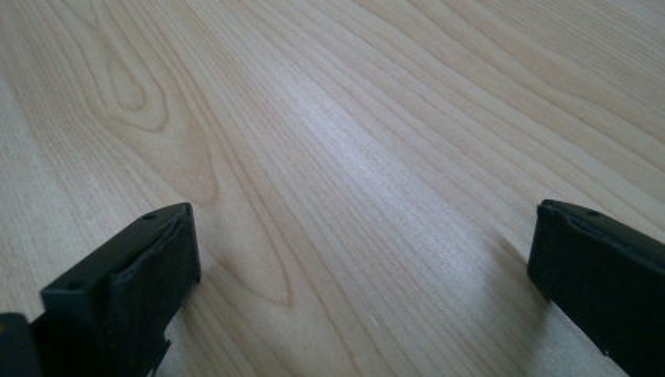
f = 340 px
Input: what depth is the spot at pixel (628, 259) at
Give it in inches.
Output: Close to 2.4 inches.
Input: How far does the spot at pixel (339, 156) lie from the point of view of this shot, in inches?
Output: 4.5 inches.
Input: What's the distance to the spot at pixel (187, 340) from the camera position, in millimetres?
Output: Somewhere near 88 millimetres.
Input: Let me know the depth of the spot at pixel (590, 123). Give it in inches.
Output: 4.8 inches or so.
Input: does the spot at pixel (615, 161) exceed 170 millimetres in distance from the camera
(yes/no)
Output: No.
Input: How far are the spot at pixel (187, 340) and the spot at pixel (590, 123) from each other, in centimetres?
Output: About 14.8 centimetres.
